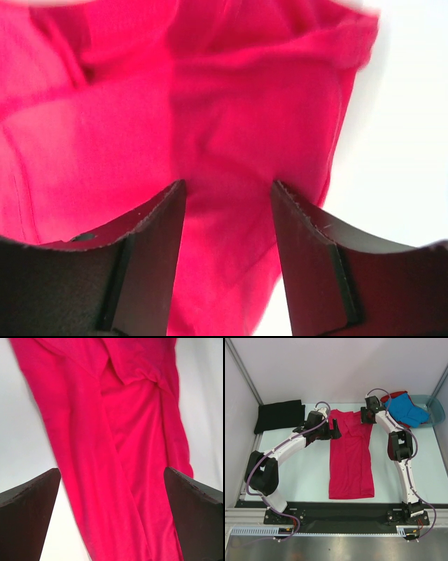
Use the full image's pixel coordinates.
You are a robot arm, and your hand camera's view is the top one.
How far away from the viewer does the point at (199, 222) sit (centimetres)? It's roughly 16.4 cm from the lens.
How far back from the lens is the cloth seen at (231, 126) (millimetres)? Close to 150 mm.
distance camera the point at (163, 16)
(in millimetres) About 138 mm from the camera.
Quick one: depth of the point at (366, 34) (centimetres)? Approximately 13.0 cm.
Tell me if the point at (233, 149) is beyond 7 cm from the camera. Yes.
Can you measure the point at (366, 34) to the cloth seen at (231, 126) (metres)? My estimate is 0.079 m.
